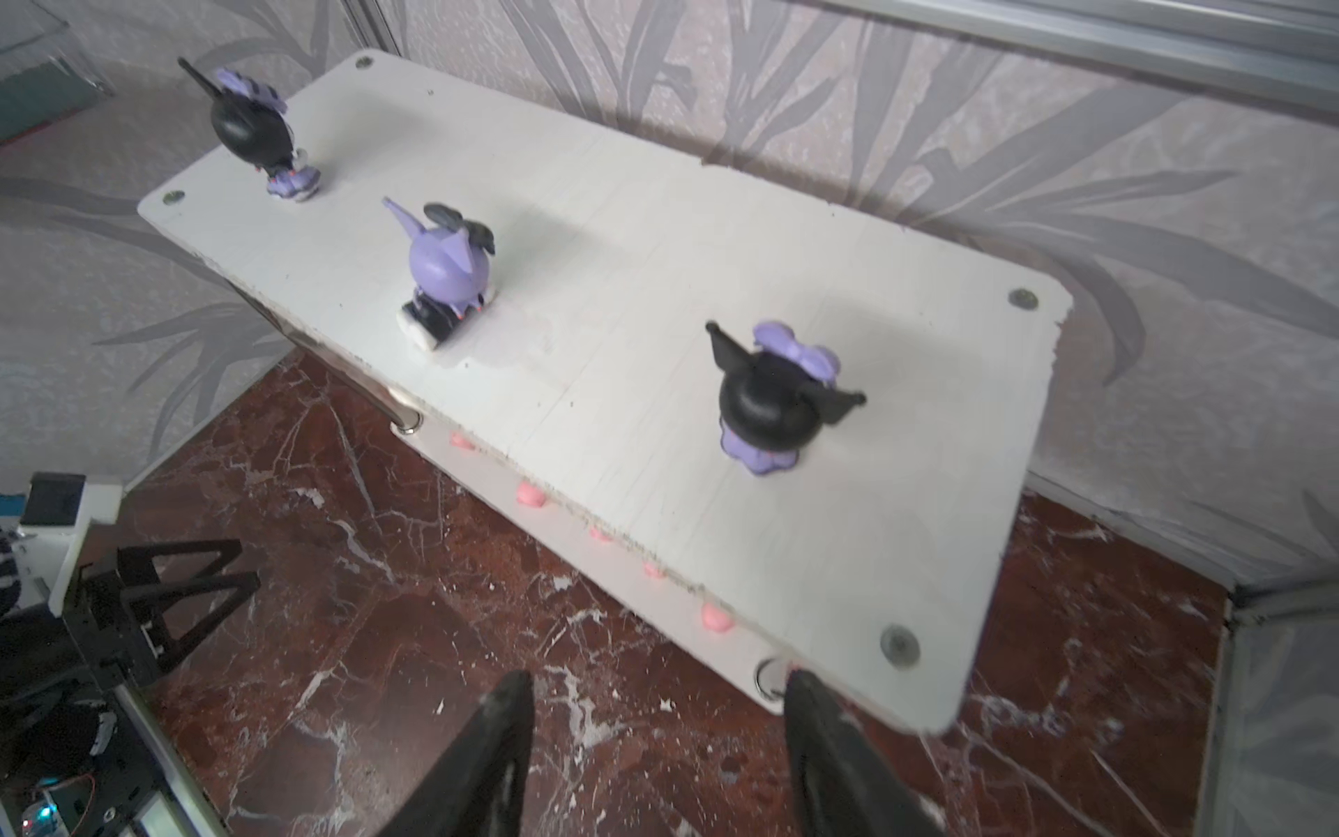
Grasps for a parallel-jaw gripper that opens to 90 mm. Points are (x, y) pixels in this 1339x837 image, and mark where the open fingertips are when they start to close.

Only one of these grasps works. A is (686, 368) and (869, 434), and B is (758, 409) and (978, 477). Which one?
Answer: A

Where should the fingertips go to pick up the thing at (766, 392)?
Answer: [[673, 381], [876, 437]]

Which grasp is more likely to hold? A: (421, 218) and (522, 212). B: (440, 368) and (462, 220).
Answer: B

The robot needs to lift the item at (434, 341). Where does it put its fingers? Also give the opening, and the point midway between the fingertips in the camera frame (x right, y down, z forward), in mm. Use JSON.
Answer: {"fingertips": [[402, 237], [501, 319]], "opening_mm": 82, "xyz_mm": [-98, -66, 228]}

